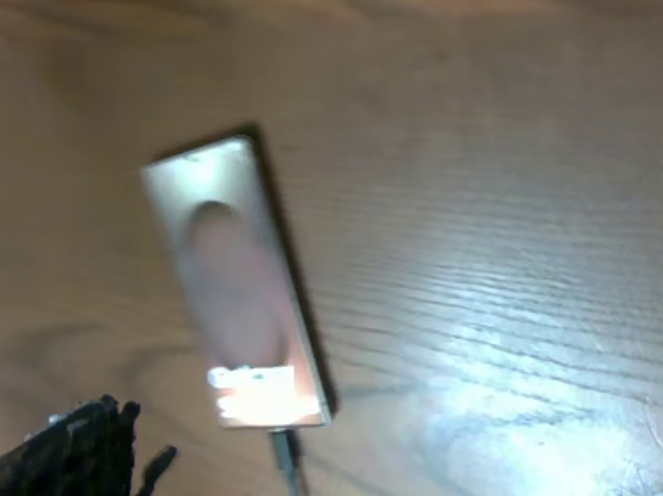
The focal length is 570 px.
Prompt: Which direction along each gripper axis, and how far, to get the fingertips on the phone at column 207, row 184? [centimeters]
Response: 10.1 cm left / 3.6 cm down / 21.1 cm forward

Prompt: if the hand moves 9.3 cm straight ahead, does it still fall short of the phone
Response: Yes

